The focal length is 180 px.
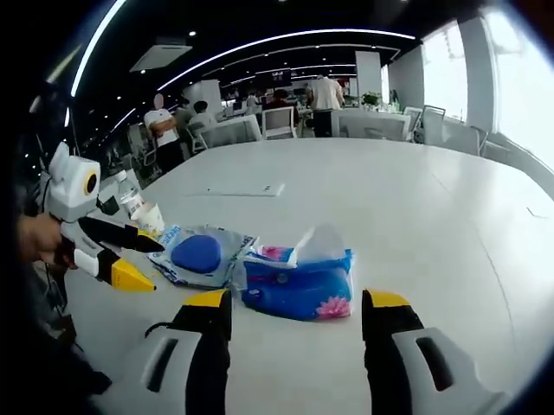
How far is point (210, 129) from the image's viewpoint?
42.06 inches

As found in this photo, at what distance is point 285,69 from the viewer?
2.611 metres

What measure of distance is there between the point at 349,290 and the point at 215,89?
552.4 centimetres

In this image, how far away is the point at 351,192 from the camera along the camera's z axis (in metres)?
0.426

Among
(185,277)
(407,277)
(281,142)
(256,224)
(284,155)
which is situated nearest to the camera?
(407,277)

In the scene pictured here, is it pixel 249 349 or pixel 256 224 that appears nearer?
pixel 249 349

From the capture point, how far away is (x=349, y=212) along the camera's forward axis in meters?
0.363

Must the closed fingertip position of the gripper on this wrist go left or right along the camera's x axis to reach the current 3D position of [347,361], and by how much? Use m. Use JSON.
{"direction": "right", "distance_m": 0.051}

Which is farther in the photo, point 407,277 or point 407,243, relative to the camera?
point 407,243

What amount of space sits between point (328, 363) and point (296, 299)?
89mm

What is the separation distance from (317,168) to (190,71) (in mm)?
5468

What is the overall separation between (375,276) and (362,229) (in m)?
0.105

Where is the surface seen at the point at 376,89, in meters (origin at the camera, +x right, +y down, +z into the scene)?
(2.152, -3.040, 3.481)

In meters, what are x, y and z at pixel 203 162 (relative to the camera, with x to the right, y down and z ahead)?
(-0.445, -0.247, 0.840)

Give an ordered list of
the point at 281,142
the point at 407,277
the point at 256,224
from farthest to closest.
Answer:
the point at 281,142 → the point at 256,224 → the point at 407,277

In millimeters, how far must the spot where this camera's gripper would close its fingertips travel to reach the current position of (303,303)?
86

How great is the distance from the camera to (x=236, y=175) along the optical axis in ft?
1.985

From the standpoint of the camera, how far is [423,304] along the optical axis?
173 mm

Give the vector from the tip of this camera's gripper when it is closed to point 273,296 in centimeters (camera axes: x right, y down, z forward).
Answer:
(-3.2, 4.9, 7.6)

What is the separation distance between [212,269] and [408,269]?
0.308 meters

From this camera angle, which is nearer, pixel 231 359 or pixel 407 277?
pixel 231 359

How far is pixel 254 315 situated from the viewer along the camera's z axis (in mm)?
205

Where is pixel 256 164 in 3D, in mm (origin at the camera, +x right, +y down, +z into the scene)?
(-128, -171, 665)

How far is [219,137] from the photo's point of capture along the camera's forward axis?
110.0cm

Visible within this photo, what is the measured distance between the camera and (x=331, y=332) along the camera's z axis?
0.176m

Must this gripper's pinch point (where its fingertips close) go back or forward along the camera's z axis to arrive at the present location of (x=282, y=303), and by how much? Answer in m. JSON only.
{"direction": "forward", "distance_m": 0.070}

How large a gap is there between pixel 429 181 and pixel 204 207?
65.8 centimetres
